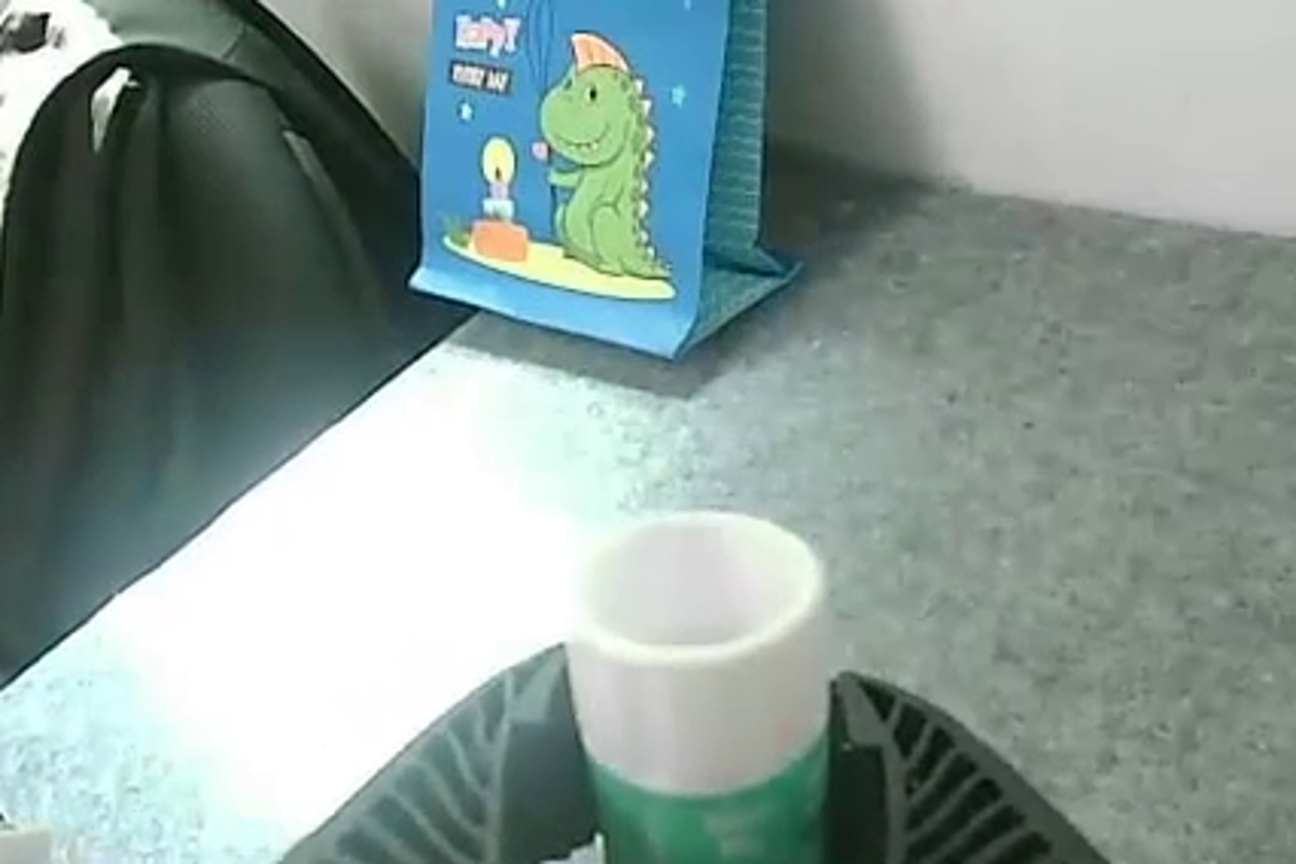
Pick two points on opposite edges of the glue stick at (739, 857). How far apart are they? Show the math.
True span ≈ 2.0 cm
Opposite edges: (606, 862), (822, 855)
Span in pixels = √((822 − 606)² + (862 − 855)²) = 216 px
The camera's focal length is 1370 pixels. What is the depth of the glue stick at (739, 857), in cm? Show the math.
Depth = focal length × true span ÷ span in pixels = 1370 × 2.0 ÷ 216 = 12.7 cm
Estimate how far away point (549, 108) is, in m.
0.639
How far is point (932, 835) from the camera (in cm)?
10.5
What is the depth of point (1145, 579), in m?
0.414
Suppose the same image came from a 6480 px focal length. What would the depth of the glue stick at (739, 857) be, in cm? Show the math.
Depth = focal length × true span ÷ span in pixels = 6480 × 2.0 ÷ 216 = 60.0 cm
